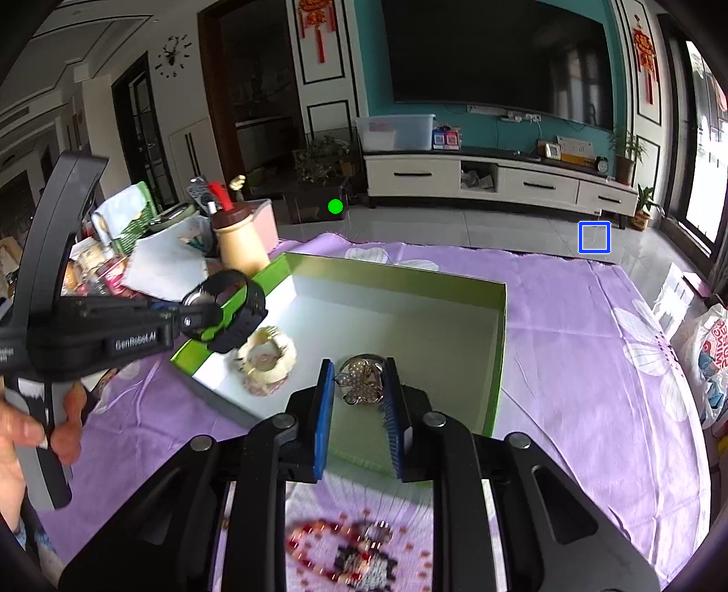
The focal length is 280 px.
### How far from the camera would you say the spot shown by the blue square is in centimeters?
~132 cm.

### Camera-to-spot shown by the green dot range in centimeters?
~170 cm.

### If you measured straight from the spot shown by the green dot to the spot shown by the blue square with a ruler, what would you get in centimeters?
~173 cm.

